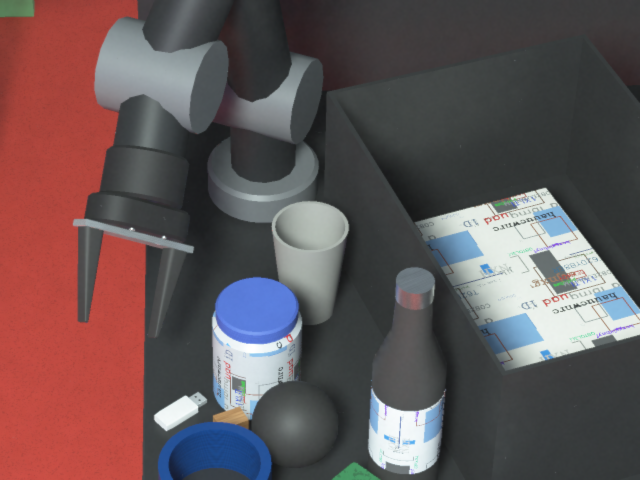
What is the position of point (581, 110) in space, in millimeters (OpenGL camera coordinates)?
(250, 124, -2009)

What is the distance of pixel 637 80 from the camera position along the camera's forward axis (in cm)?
230.4

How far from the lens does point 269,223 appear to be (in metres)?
2.02

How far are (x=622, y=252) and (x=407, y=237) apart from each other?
0.30m

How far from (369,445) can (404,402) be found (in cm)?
8.5

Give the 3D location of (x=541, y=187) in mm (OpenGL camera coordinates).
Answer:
(217, 52, -2063)

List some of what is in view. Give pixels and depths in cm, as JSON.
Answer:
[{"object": "bottle", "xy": [408, 387], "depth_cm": 166.6}, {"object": "ball", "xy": [295, 423], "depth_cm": 174.0}]

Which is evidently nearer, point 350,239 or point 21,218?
point 350,239

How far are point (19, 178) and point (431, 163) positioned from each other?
1.60 m

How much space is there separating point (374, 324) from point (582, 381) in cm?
29.1

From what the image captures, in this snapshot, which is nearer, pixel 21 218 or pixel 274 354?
pixel 274 354

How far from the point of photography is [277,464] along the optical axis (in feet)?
5.88

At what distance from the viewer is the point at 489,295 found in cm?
187.1

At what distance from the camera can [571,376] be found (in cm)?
167.0

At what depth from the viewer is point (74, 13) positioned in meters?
3.83

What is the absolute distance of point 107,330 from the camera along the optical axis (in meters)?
3.23

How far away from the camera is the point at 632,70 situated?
7.528 feet

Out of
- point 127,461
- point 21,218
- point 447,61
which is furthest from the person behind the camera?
point 21,218
